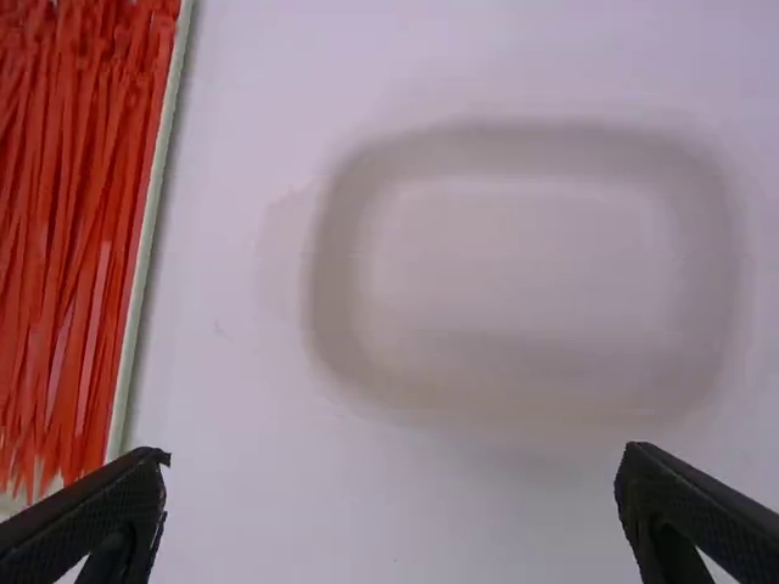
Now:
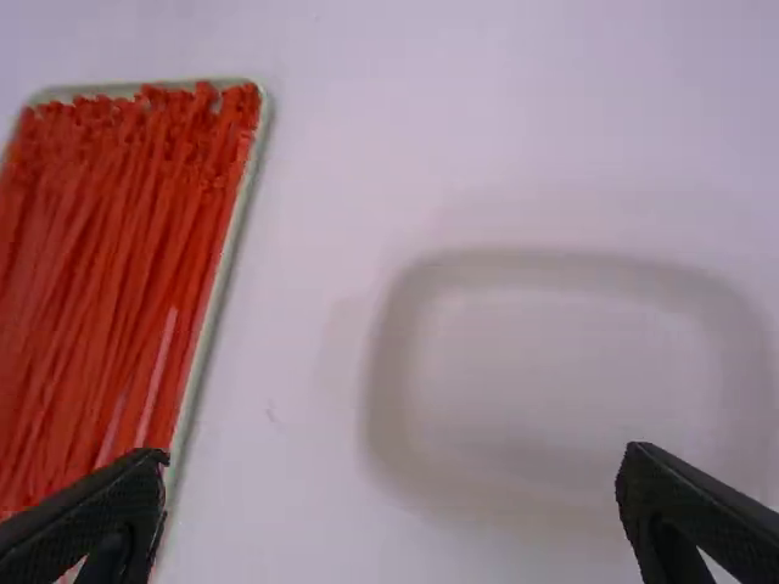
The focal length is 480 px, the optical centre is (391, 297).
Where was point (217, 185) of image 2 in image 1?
[141, 83]
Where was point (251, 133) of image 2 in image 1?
[173, 21]
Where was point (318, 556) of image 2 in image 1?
[276, 470]
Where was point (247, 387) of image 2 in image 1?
[193, 304]
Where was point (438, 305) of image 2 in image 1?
[388, 199]
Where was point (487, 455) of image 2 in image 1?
[445, 356]
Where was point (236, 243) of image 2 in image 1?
[170, 150]
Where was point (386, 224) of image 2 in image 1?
[329, 113]
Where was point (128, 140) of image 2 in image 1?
[37, 38]
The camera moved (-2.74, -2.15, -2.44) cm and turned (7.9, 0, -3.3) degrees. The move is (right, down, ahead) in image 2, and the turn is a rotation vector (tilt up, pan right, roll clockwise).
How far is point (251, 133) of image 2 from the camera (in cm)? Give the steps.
In image 1: (173, 21)
Lens distortion: small
With the camera's turn undone = (173, 21) rotated by (-7.9, 0, 3.3) degrees = (201, 92)
Shift in x = 201 - 251 = -50 px
Pixels from centre = 201 - 391 = -190 px
Depth = (focal length * move right - pixels from centre * move ahead) / shift = (480 * (-2.74) - (-190) * (-2.44)) / (-50) = (-1315.2 - 463.6) / (-50) = -1778.8 / (-50) = 35.6 cm
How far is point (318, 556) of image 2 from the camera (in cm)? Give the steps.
In image 1: (276, 470)
Lens distortion: small
With the camera's turn undone = (276, 470) rotated by (-7.9, 0, 3.3) degrees = (257, 542)
Shift in x = 257 - 318 = -61 px
Pixels from centre = 257 - 391 = -134 px
Depth = (focal length * move right - pixels from centre * move ahead) / shift = (480 * (-2.74) - (-134) * (-2.44)) / (-61) = (-1315.2 - 326.96) / (-61) = -1642.16 / (-61) = 26.9 cm
